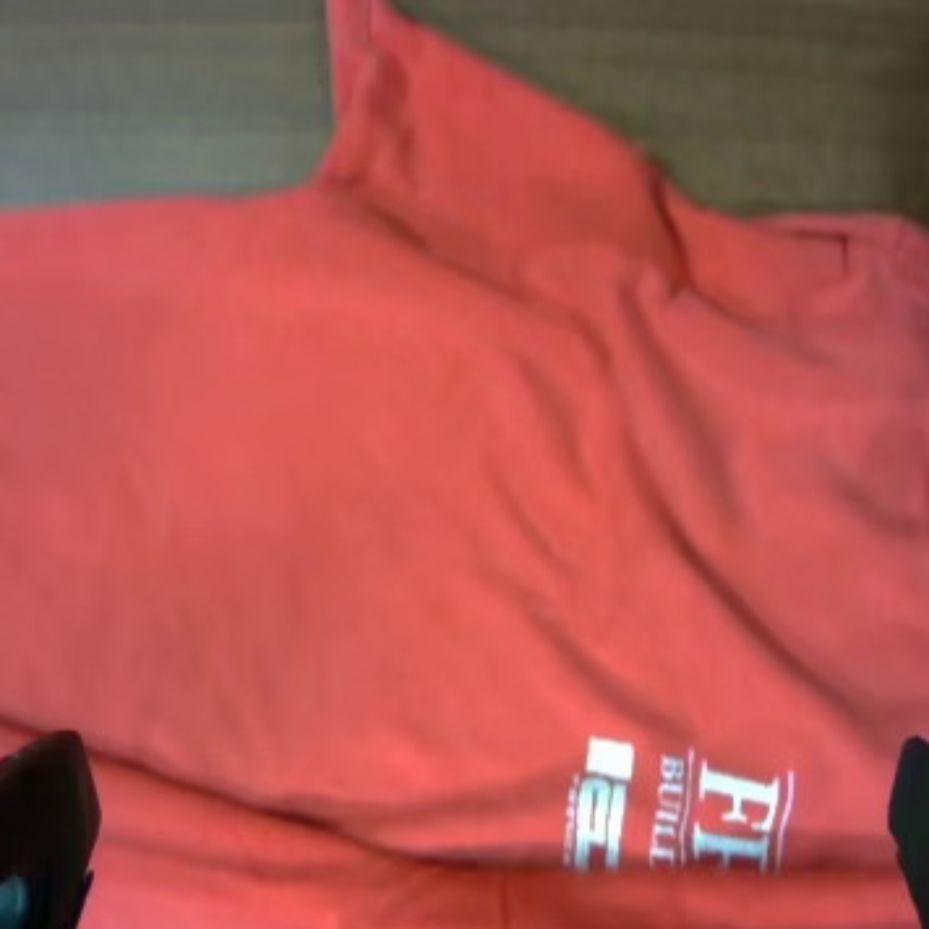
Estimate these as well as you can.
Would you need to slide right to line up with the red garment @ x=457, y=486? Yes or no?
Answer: no
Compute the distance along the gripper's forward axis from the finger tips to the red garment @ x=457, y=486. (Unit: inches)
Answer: That'd be 7.3 in.
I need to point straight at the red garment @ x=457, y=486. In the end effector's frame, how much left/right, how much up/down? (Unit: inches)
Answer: It's 0.8 in left and 2.1 in down.
